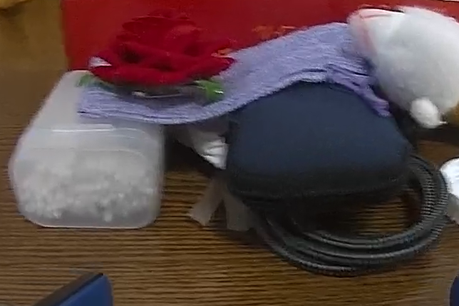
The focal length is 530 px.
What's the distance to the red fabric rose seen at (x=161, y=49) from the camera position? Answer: roughly 22.0 centimetres
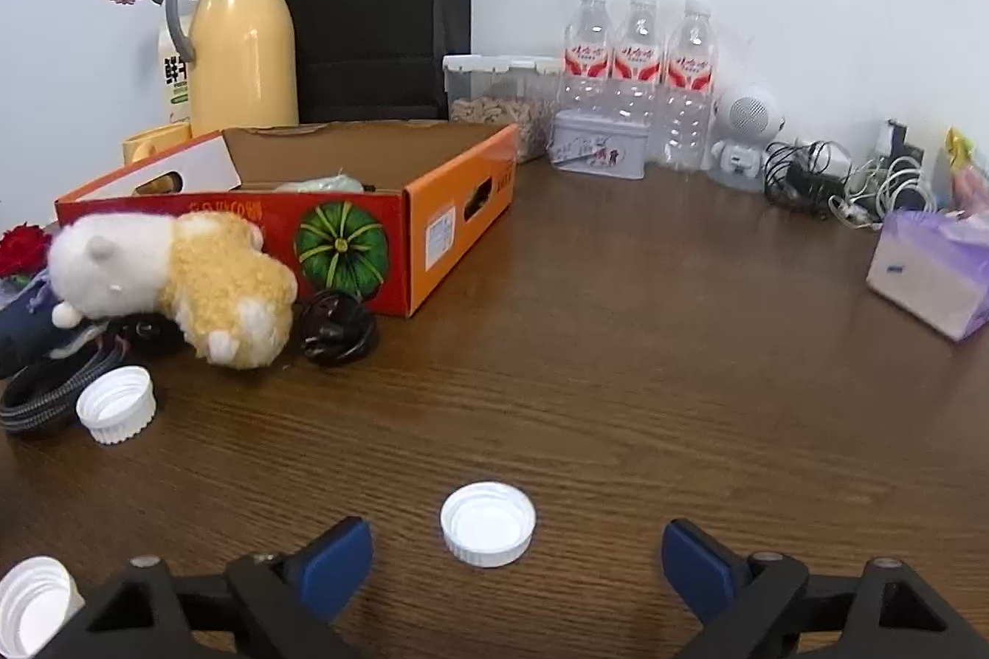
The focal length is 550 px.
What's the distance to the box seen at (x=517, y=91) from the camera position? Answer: roughly 53.4 centimetres
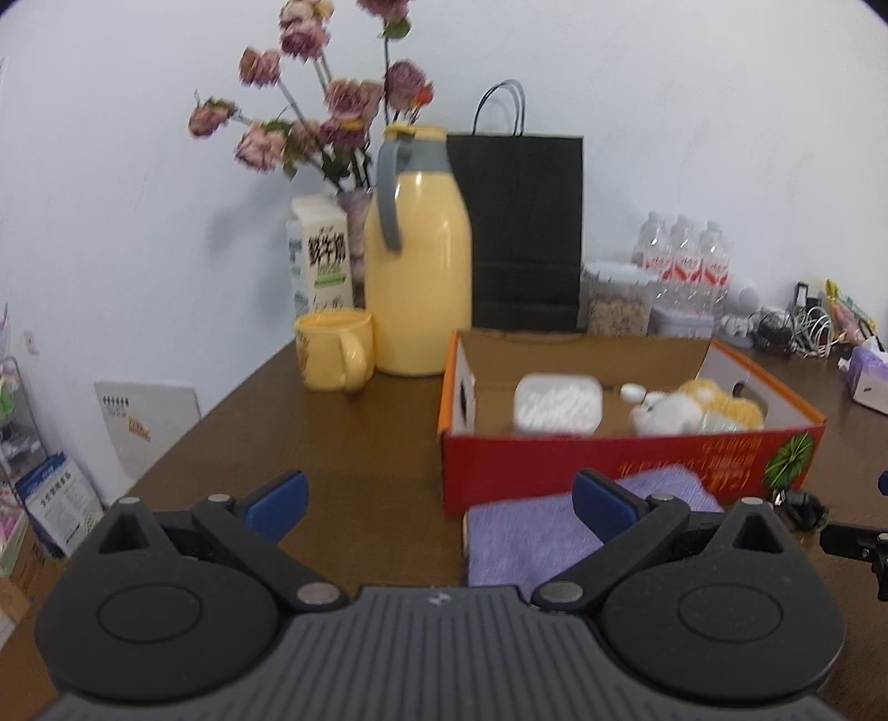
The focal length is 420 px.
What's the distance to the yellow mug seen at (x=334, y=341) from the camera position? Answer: roughly 45.4 centimetres
